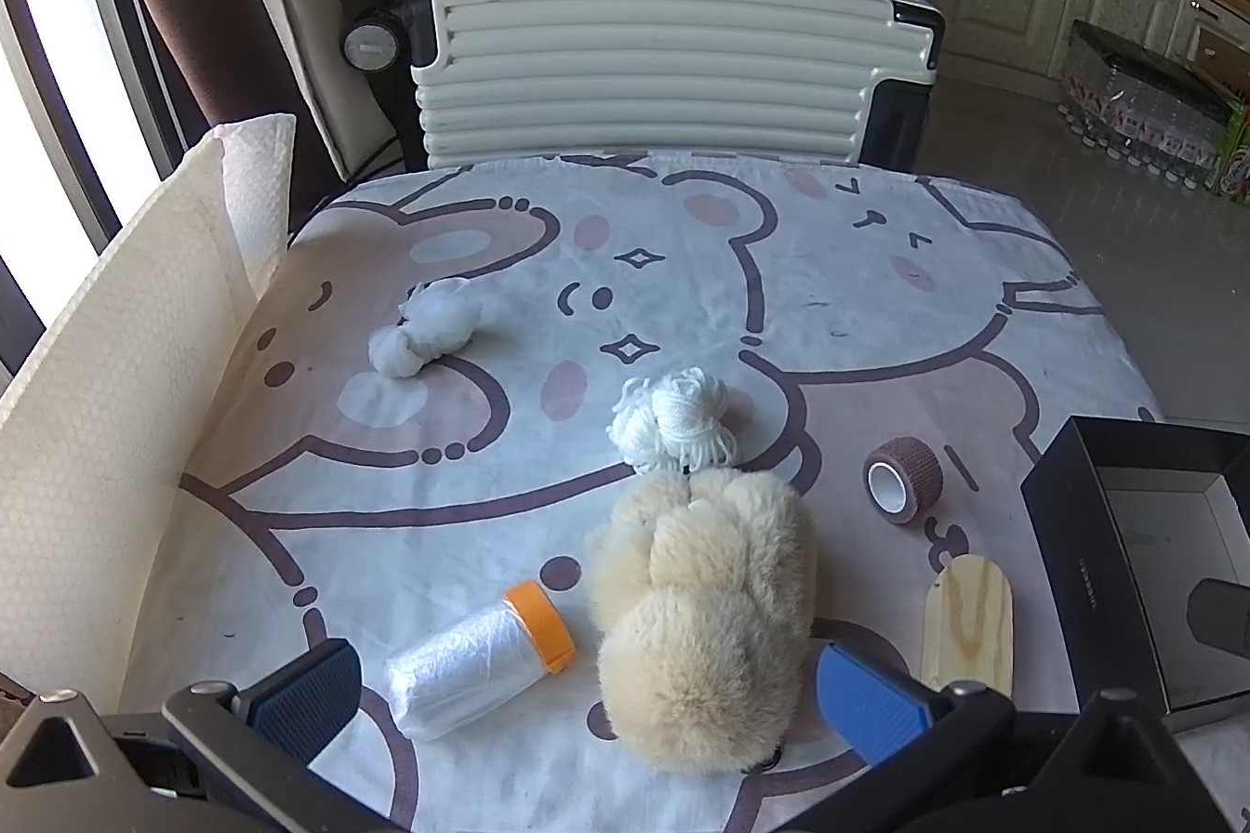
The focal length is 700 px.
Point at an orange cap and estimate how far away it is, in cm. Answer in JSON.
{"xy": [551, 639], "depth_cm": 30.4}
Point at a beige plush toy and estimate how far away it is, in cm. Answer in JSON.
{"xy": [701, 567], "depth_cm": 27.9}
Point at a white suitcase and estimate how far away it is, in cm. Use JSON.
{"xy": [546, 46], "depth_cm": 50.7}
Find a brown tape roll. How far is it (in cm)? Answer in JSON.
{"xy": [903, 470], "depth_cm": 34.0}
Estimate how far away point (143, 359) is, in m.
0.359
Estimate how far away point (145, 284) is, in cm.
35.9
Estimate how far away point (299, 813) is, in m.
0.065
